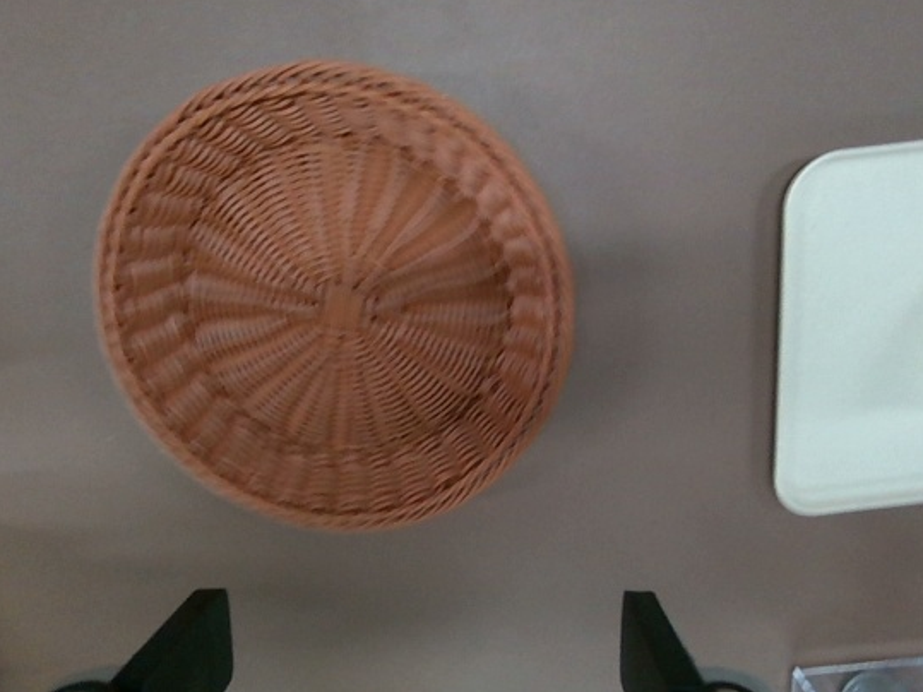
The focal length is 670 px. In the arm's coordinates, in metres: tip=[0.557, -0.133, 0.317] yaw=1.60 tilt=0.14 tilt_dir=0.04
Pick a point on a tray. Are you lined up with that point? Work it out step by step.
Tray: pixel (870, 346)
Where the gripper would land: (458, 328)
Gap right in the image ≈ 0.295 m
Gap up in the image ≈ -0.020 m
Image right, in the arm's axes = (cos(yaw), sin(yaw)) = (cos(1.60), sin(1.60)) = (-0.029, 1.000)
Image up, in the arm's axes = (-sin(yaw), cos(yaw)) = (-1.000, -0.029)
Move = gap right × image right + gap up × image up = 0.295 × (-0.029, 1.000) + (-0.020) × (-1.000, -0.029) = (0.011, 0.296) m
New position = tip + move = (0.557, -0.133) + (0.011, 0.296) = (0.568, 0.163) m
Length of the move = √(0.011² + 0.296²) = 0.296 m
Lined up (within 0.02 m)? 0.296 ≥ 0.02, so no
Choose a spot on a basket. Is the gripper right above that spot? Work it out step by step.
Basket: pixel (338, 295)
Where the gripper would land: (458, 328)
Gap right in the image ≈ -0.079 m
Gap up in the image ≈ 0.023 m
Image right, in the arm's axes = (cos(yaw), sin(yaw)) = (cos(1.60), sin(1.60)) = (-0.029, 1.000)
Image up, in the arm's axes = (-sin(yaw), cos(yaw)) = (-1.000, -0.029)
Move = gap right × image right + gap up × image up = -0.079 × (-0.029, 1.000) + 0.023 × (-1.000, -0.029) = (-0.021, -0.080) m
New position = tip + move = (0.557, -0.133) + (-0.021, -0.080) = (0.536, -0.213) m
Length of the move = √((-0.021)² + (-0.080)²) = 0.083 m
Lined up (within 0.02 m)? 0.083 ≥ 0.02, so no
